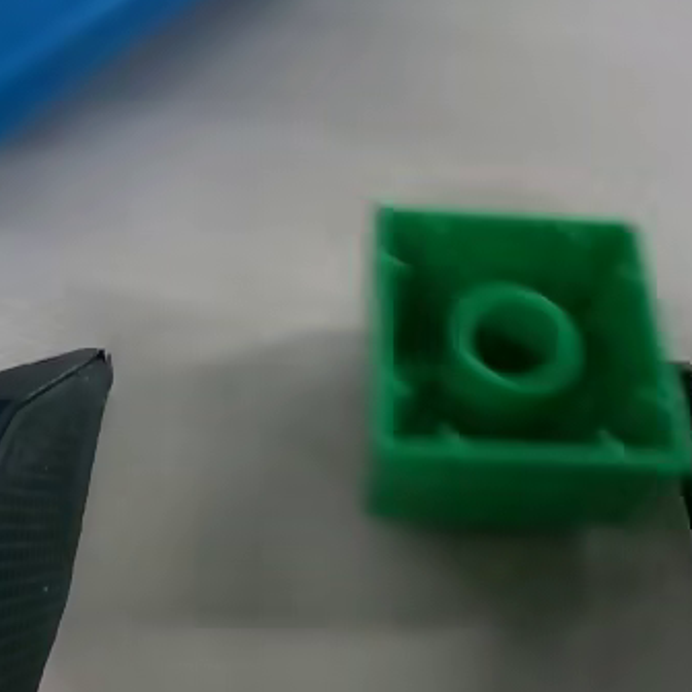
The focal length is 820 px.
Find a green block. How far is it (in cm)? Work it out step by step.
Position in the image: (530, 404)
Endpoints: (532, 524), (537, 217)
Size in pixels = sqrt((537 - 532)^2 + (524 - 217)^2) = 307 px
Real size: about 3.6 cm
Distance = focal length * real size / size in pixels = 820 * 3.6 / 307 = 9.6 cm
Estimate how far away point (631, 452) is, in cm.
8.1
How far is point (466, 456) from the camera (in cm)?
8.3
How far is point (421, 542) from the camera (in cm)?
9.9
